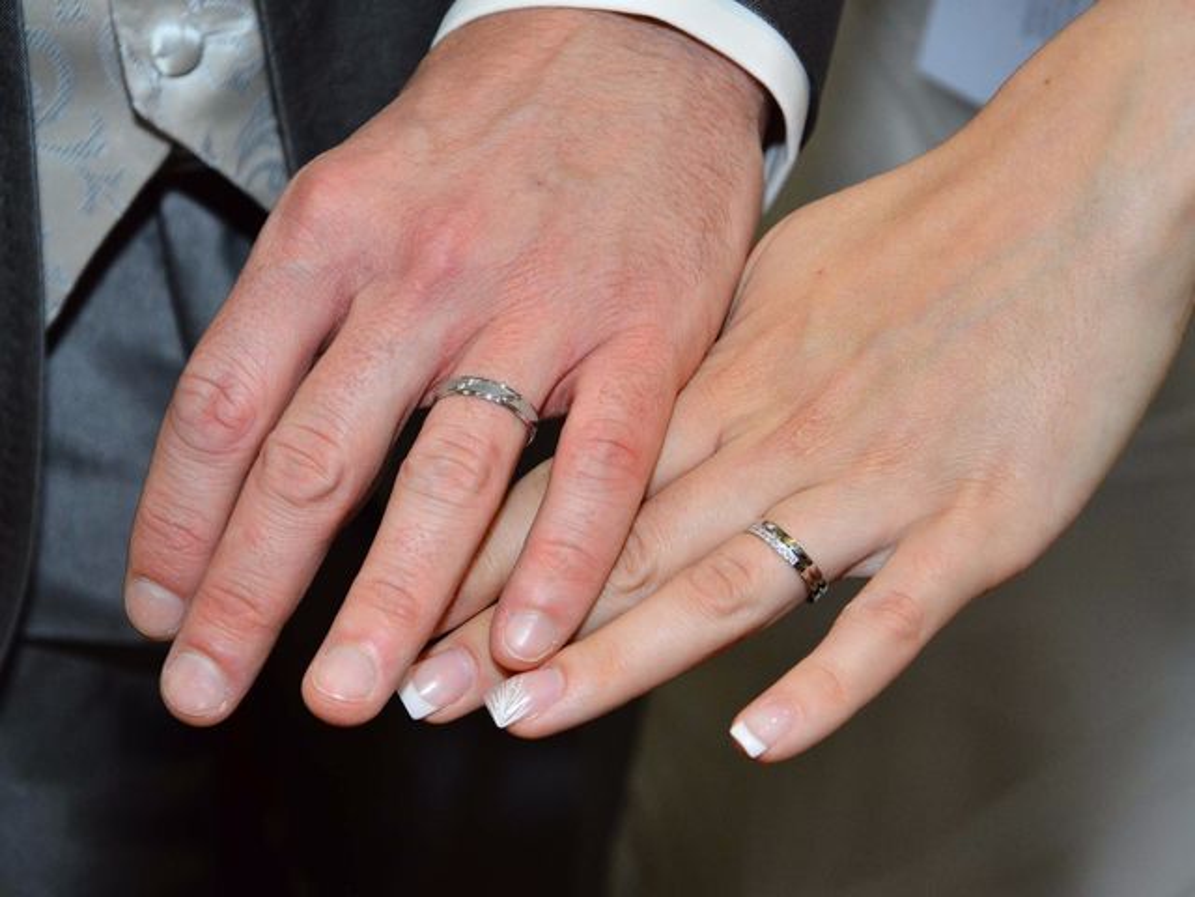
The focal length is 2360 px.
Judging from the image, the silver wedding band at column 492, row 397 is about 2 centimeters long.
